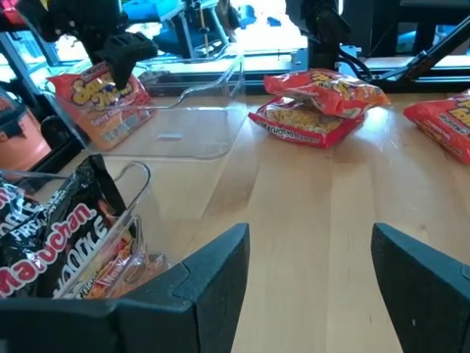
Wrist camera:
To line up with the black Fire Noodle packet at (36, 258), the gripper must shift left.
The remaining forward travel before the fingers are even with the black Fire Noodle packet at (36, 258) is 0.069 metres.
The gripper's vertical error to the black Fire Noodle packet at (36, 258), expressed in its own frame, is 0.057 metres down.
